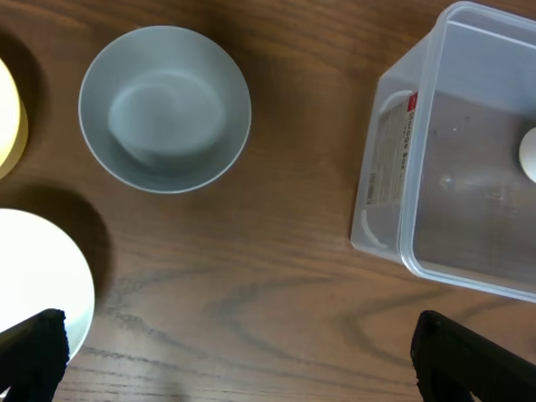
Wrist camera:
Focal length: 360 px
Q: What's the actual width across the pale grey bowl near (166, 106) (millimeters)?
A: 121 millimeters.
